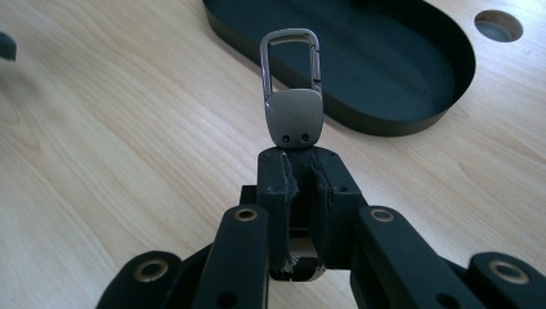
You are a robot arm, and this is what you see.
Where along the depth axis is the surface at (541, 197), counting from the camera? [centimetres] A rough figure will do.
~23 cm
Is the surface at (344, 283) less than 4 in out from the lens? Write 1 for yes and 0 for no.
0
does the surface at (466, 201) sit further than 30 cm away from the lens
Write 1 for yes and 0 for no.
0
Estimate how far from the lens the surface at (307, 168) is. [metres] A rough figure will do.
~0.10 m
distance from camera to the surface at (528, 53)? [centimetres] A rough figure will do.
~29 cm
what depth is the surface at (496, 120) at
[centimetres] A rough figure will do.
~26 cm
